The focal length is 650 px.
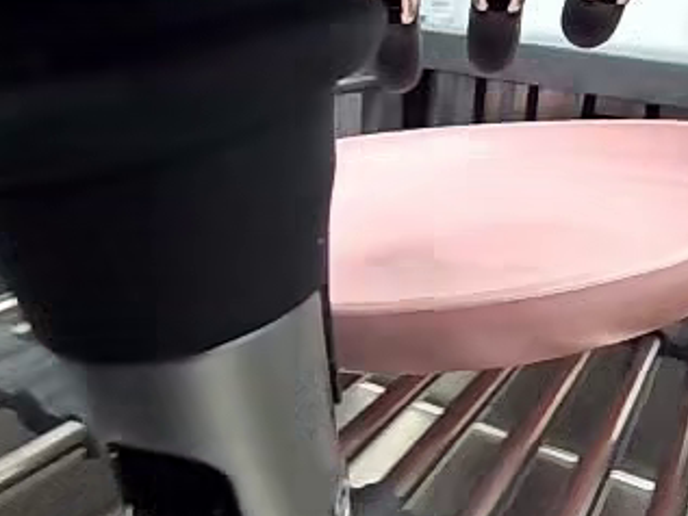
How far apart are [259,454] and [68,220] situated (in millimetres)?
28

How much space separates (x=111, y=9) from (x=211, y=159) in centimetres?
1.2

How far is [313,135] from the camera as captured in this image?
0.182 ft

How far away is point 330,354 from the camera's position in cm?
7.1

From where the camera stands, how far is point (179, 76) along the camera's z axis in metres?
0.046

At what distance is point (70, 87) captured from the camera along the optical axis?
0.150 ft

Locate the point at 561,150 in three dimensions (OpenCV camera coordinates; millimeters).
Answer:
(90, -45, 262)

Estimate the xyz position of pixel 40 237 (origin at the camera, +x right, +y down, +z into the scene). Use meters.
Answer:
(-0.022, -0.002, 0.051)

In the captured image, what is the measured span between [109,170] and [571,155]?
0.238m

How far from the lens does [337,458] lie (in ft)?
0.246

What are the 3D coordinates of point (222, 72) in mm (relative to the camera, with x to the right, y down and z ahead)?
(-8, -13, 47)

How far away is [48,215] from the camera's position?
50mm

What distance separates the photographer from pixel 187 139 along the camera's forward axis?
0.159ft

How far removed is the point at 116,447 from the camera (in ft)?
0.210

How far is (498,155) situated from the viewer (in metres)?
0.280
